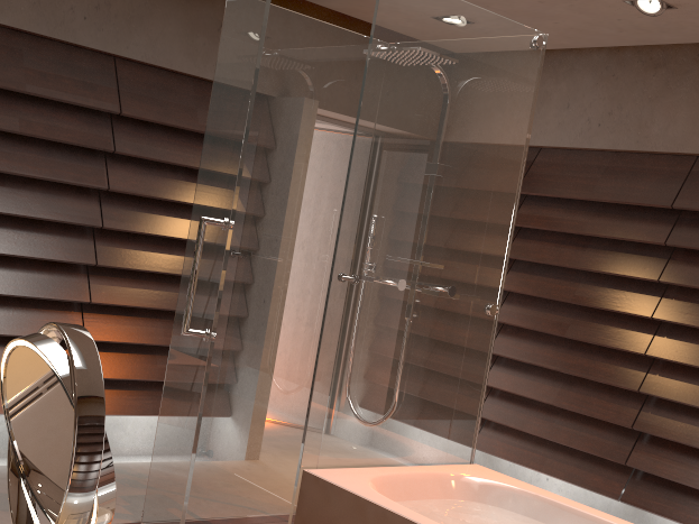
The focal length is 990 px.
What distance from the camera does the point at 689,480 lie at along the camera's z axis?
4.95 meters

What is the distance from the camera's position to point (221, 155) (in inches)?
138

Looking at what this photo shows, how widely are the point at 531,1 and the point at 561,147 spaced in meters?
1.34

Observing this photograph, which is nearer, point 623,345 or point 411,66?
point 411,66

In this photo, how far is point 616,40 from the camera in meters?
5.17

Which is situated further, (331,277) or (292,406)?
(292,406)

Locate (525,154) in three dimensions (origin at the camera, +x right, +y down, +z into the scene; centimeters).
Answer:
(68, -42, 394)

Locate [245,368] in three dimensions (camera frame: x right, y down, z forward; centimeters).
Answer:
(-45, 46, 428)

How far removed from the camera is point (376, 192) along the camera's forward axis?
344cm

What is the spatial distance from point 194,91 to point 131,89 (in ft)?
1.32

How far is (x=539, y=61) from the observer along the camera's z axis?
3919mm

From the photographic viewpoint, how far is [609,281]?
17.9ft

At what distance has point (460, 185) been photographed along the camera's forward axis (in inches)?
146

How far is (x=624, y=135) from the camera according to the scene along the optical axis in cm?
549

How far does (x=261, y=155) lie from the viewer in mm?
4187

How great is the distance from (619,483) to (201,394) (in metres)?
2.87

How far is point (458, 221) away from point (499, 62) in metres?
0.62

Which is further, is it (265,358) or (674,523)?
(674,523)

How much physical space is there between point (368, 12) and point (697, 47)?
1.69 m

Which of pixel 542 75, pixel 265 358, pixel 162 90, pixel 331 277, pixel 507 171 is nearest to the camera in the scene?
pixel 331 277

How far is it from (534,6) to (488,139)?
123 cm

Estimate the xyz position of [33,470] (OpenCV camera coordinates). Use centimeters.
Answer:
(-27, 18, 83)

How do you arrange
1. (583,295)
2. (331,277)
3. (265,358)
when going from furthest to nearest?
(583,295) → (265,358) → (331,277)
